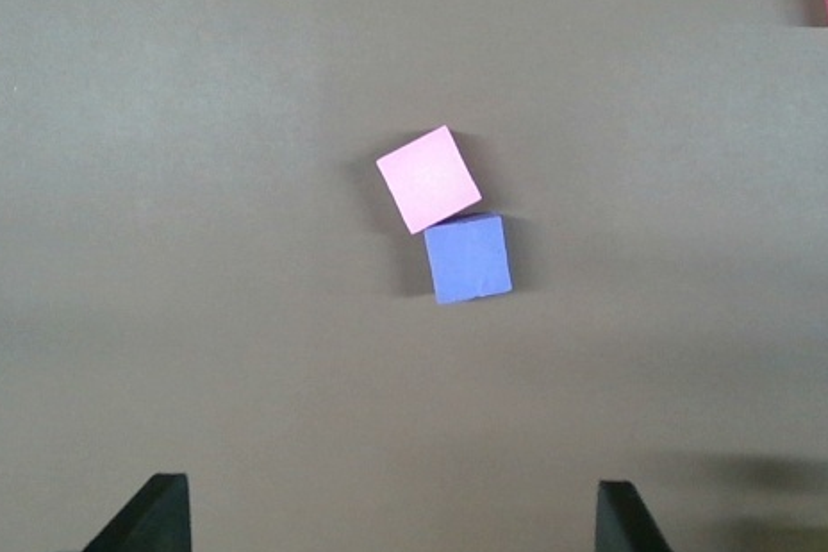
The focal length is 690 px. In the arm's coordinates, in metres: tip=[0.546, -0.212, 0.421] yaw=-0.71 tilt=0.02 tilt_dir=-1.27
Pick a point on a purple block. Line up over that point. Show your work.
Purple block: pixel (464, 247)
Where the gripper would land: (419, 279)
Gap right in the picture ≈ 0.036 m
Gap up in the picture ≈ 0.032 m
Picture right, in the arm's axes = (cos(yaw), sin(yaw)) = (cos(-0.71), sin(-0.71)) = (0.758, -0.652)
Picture up, in the arm's axes = (-sin(yaw), cos(yaw)) = (0.652, 0.758)
Move = gap right · picture right + gap up · picture up = 0.036 · (0.758, -0.652) + 0.032 · (0.652, 0.758) = (0.048, 0.001) m
Goal = tip + move = (0.546, -0.212) + (0.048, 0.001) = (0.594, -0.211) m
Length of the move = √(0.048² + 0.001²) = 0.048 m
Already lined up (within 0.02 m)? 0.048 ≥ 0.02, so no
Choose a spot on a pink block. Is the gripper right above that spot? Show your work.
Pink block: pixel (425, 174)
Where the gripper would land: (419, 279)
Gap right in the picture ≈ 0.007 m
Gap up in the picture ≈ 0.087 m
Picture right, in the arm's axes = (cos(yaw), sin(yaw)) = (cos(-0.71), sin(-0.71)) = (0.758, -0.652)
Picture up, in the arm's axes = (-sin(yaw), cos(yaw)) = (0.652, 0.758)
Move = gap right · picture right + gap up · picture up = 0.007 · (0.758, -0.652) + 0.087 · (0.652, 0.758) = (0.062, 0.061) m
Goal = tip + move = (0.546, -0.212) + (0.062, 0.061) = (0.608, -0.151) m
Length of the move = √(0.062² + 0.061²) = 0.087 m
Lined up (within 0.02 m)? 0.087 ≥ 0.02, so no
